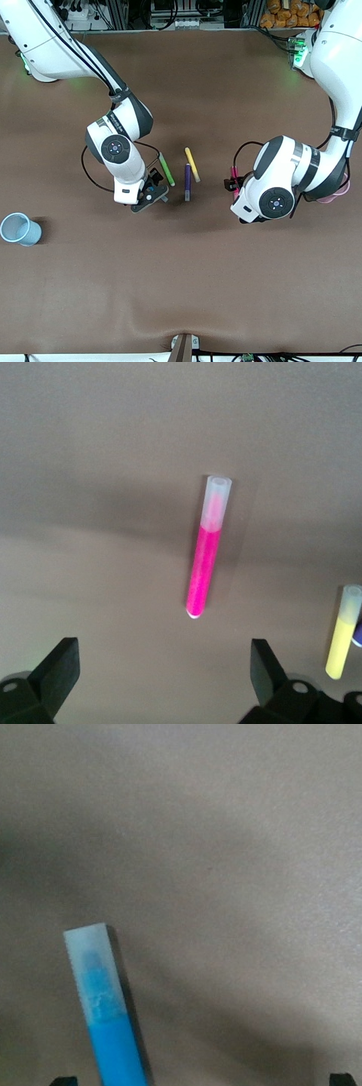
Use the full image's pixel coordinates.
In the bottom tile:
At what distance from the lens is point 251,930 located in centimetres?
15.3

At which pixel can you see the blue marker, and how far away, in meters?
(121, 1063), 0.151 meters

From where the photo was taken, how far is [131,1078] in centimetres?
15.2

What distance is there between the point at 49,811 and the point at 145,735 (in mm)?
45

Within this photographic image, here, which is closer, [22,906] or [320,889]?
[320,889]

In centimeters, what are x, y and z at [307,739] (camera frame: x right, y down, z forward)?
(4.5, -5.9, 14.8)

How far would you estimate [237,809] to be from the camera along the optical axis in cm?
15.3

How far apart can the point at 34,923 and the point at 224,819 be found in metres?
0.08

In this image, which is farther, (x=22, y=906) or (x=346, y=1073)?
(x=22, y=906)

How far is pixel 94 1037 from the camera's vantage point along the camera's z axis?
15.3 cm

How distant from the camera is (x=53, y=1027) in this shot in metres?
0.17

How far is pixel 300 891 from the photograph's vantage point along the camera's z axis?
0.15 m

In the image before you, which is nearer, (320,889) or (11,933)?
(320,889)

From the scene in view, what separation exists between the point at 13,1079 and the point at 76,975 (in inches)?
2.16

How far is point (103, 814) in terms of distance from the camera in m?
0.16

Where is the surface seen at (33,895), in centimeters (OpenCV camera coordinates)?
(-5.5, -0.3, 16.8)

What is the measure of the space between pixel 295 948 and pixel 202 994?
0.126ft

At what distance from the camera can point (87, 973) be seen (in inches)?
6.05
